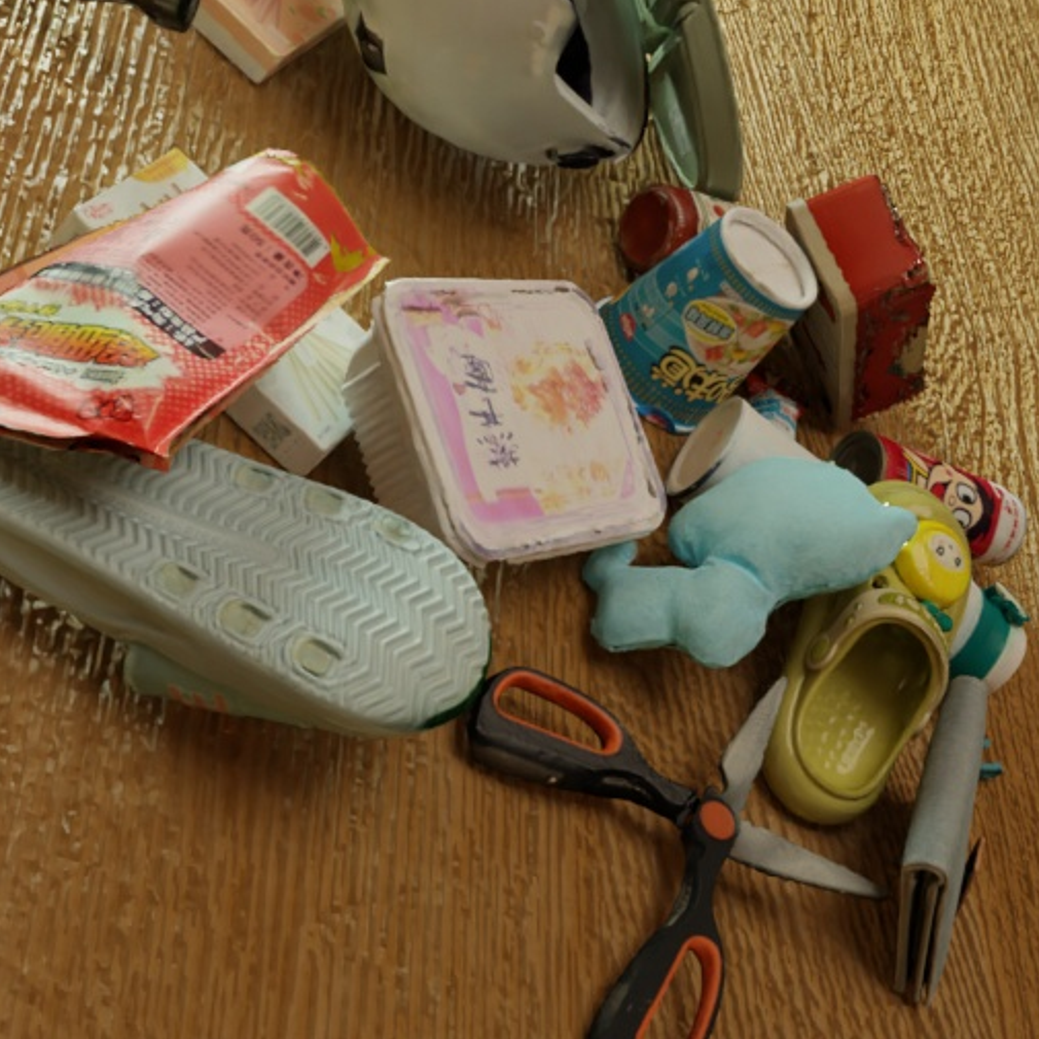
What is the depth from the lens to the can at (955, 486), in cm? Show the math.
Opposite edges: (847, 433), (1018, 554)
Real span across the view ≈ 12.9 cm
Span in the image = √((1018 - 847)² + (554 - 433)²) = 209 px
Focal length ≈ 1890 px
Distance = focal length × real span / span in the image = 1890 × 12.9 / 209 = 116.7 cm
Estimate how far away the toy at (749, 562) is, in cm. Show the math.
Opposite edges: (598, 645), (866, 486)
Real span across the view ≈ 15.7 cm
Span in the image = √((866 - 598)² + (645 - 486)²) = 312 px
Distance = focal length × real span / span in the image = 1890 × 15.7 / 312 = 95.1 cm
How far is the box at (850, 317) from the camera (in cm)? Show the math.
Opposite edges: (829, 189), (899, 403)
Real span across the view ≈ 13.7 cm
Span in the image = √((899 - 829)² + (403 - 189)²) = 225 px
Distance = focal length × real span / span in the image = 1890 × 13.7 / 225 = 115.1 cm
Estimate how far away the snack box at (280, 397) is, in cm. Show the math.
Opposite edges: (119, 178), (350, 433)
Real span across the view ≈ 16.1 cm
Span in the image = √((350 - 119)² + (433 - 178)²) = 344 px
Distance = focal length × real span / span in the image = 1890 × 16.1 / 344 = 88.5 cm
